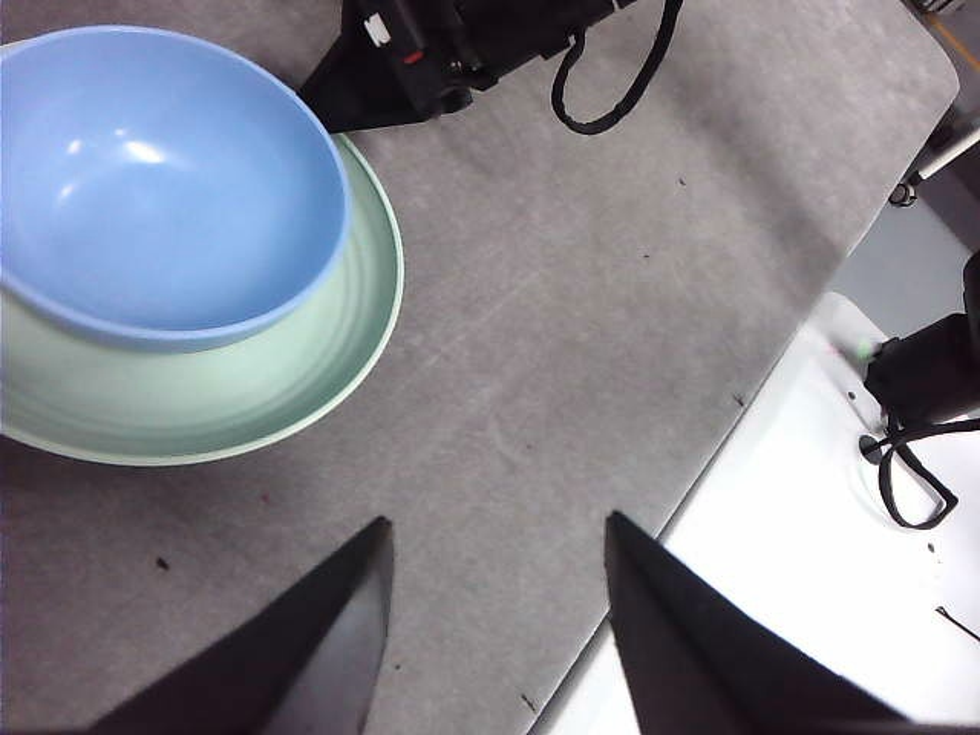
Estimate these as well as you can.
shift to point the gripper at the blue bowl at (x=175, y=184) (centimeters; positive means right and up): -14.5, 3.9
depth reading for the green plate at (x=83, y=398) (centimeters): 25.7
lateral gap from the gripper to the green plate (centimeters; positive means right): -15.5
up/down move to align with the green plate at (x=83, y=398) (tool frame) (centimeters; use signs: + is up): -3.0
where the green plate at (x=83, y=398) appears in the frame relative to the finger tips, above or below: above
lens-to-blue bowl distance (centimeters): 30.8
